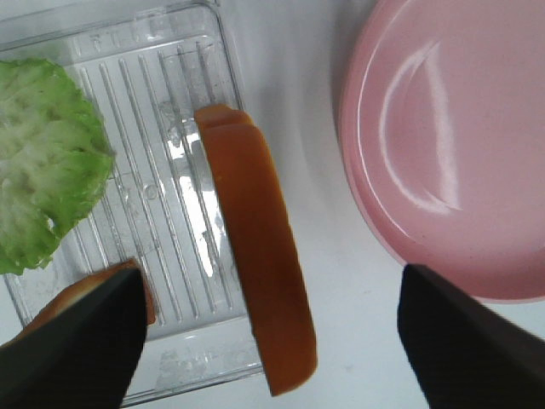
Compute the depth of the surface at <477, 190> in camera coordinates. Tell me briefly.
About 10.3 inches from the camera.
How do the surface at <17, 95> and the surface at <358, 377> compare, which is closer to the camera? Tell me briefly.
The surface at <17, 95> sits closer.
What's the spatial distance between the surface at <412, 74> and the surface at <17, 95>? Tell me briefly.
Straight line: 8.4 inches.
